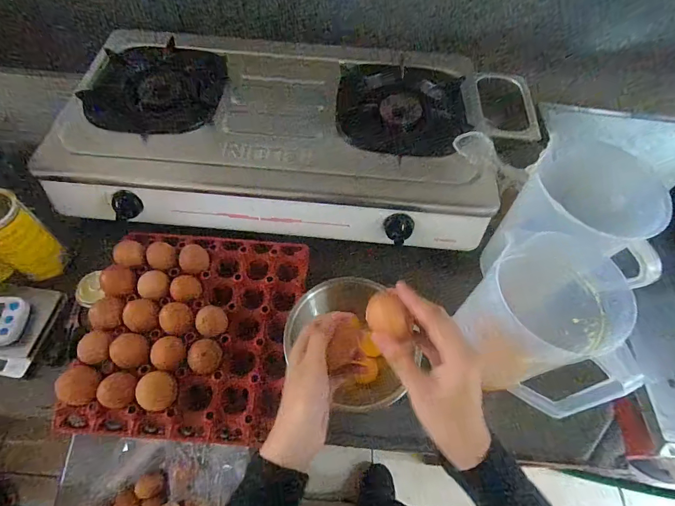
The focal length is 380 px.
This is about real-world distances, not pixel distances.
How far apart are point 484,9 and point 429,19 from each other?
0.115 m

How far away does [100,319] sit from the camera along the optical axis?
0.492m

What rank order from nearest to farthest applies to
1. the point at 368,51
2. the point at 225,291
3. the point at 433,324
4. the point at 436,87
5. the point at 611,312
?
the point at 433,324
the point at 611,312
the point at 225,291
the point at 436,87
the point at 368,51

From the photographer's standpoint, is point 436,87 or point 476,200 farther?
point 436,87

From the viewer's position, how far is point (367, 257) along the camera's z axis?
582 mm

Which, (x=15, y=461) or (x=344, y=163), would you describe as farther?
(x=15, y=461)

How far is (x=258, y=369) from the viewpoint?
486 mm

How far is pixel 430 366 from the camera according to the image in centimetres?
32.9

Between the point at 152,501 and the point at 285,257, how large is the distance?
557mm

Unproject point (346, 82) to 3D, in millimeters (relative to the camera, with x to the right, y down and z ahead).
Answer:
(14, -296, 660)

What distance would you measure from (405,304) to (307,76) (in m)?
0.504

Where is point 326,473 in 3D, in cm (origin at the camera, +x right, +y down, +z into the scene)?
(-4.0, 76.7, 131.2)

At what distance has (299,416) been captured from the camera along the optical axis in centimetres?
34.2

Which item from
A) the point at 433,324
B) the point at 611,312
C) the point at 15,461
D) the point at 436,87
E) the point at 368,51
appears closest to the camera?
the point at 433,324

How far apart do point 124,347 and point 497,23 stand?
947 millimetres

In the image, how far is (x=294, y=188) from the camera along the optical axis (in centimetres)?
56.5

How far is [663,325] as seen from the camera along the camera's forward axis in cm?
60.1

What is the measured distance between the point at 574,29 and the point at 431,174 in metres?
0.536

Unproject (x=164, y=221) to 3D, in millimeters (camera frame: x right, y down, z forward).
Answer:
(-272, -49, 583)

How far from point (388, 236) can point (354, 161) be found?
0.129 meters

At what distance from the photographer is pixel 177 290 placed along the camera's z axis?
0.517m

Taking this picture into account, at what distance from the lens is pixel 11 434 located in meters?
1.054

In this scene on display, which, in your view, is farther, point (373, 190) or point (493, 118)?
point (493, 118)
